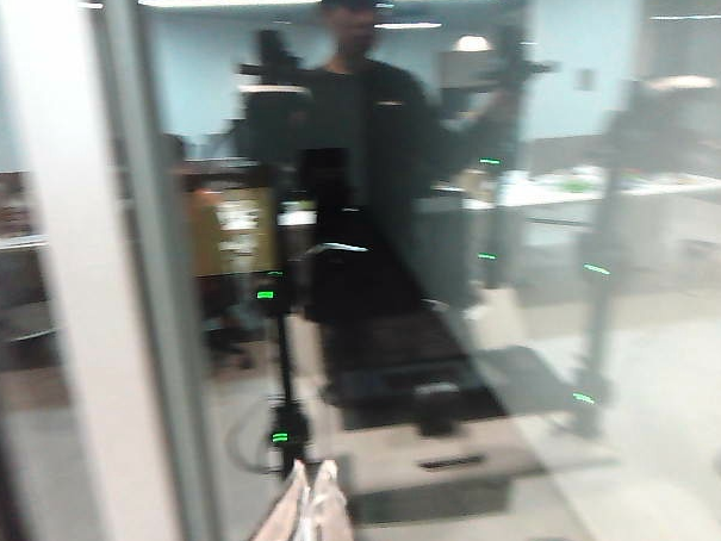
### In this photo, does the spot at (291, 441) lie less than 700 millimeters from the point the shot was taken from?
no

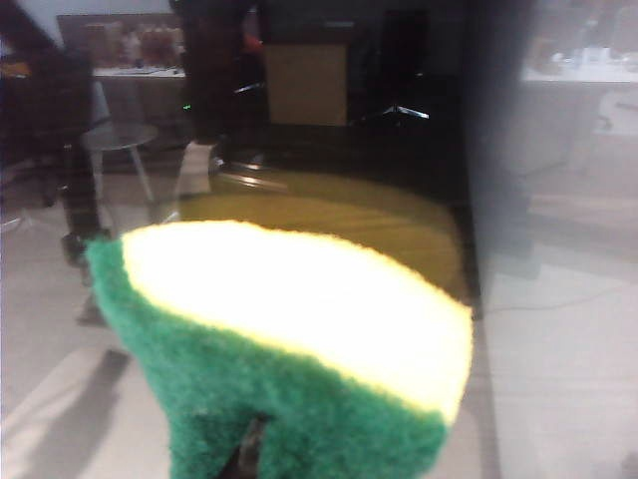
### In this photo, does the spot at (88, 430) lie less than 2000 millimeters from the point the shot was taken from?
yes

